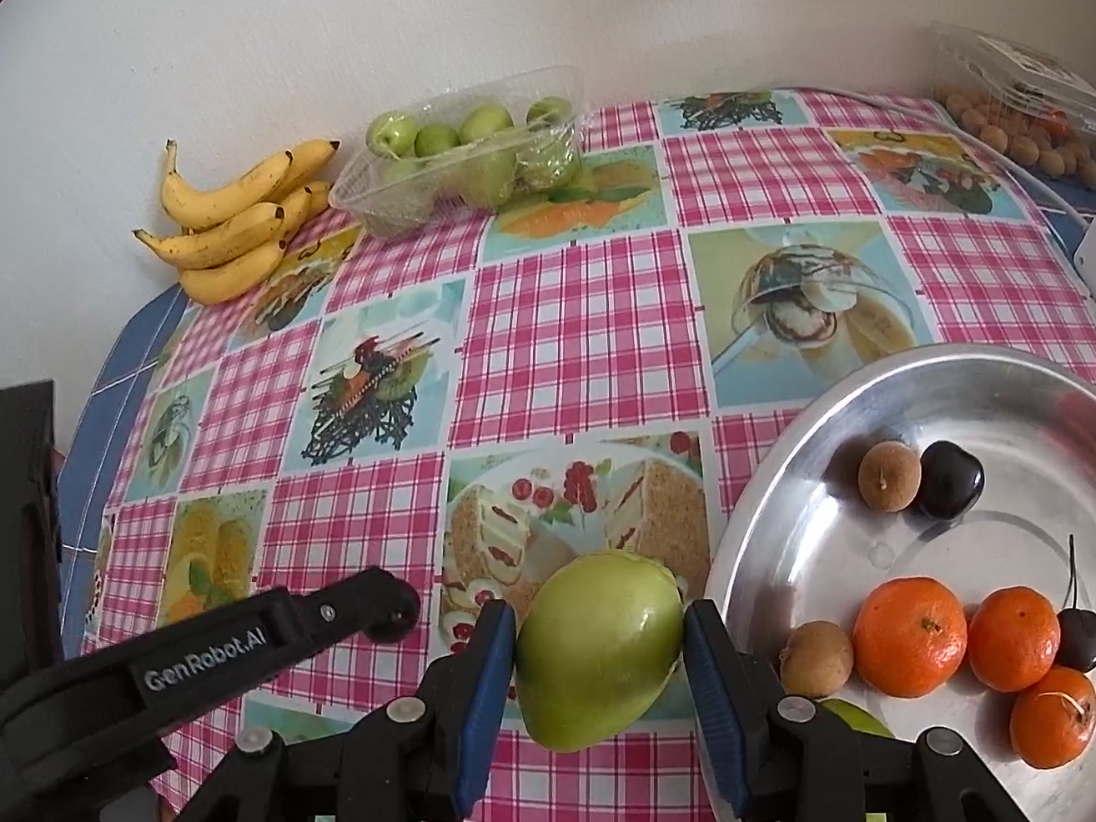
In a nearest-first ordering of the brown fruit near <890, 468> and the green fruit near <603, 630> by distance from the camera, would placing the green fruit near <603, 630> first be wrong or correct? correct
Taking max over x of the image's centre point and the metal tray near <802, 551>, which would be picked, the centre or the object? the object
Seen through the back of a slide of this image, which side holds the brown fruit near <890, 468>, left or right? left
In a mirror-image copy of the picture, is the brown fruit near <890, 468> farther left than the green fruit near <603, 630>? yes
